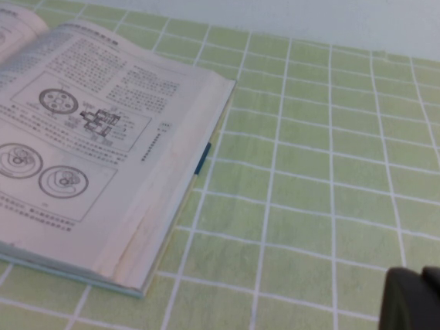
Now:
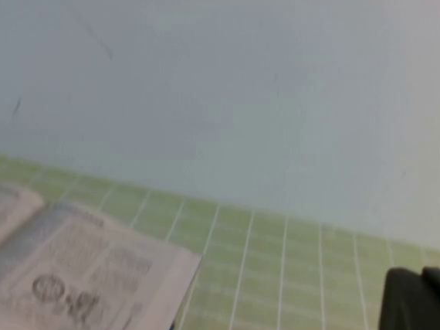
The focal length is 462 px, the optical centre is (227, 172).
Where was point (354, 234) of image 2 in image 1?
[411, 63]
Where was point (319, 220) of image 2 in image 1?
[370, 49]
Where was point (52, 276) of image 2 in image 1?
[61, 90]
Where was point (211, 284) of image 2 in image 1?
[249, 108]
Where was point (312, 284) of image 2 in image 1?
[365, 109]
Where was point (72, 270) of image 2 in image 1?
[86, 87]
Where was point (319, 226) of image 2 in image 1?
[370, 55]
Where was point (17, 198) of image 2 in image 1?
[14, 18]
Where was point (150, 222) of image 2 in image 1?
[173, 48]
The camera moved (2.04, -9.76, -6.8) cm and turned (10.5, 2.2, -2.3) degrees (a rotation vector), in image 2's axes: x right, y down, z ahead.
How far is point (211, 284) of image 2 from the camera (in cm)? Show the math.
Match in image 1: (249, 108)
Lens distortion: small
Without the rotation = (249, 108) rotated by (-10.5, -2.2, 2.3) degrees = (232, 194)
Parallax in y = 194 - 284 = -90 px
Pixels from centre = 194 - 172 = 22 px
Depth = (focal length · move down - pixels from centre · move ahead) / parallax = (462 · (-9.76) - 22 · (-6.8)) / (-90) = (-4509.12 - (-149.6)) / (-90) = -4359.52 / (-90) = 48.4 cm
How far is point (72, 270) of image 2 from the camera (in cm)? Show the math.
Match in image 1: (86, 87)
Lens distortion: small
Without the rotation = (86, 87) rotated by (-10.5, -2.2, 2.3) degrees = (71, 166)
Parallax in y = 166 - 270 = -104 px
Pixels from centre = 166 - 172 = -6 px
Depth = (focal length · move down - pixels from centre · move ahead) / parallax = (462 · (-9.76) - (-6) · (-6.8)) / (-104) = (-4509.12 - 40.8) / (-104) = -4549.92 / (-104) = 43.7 cm
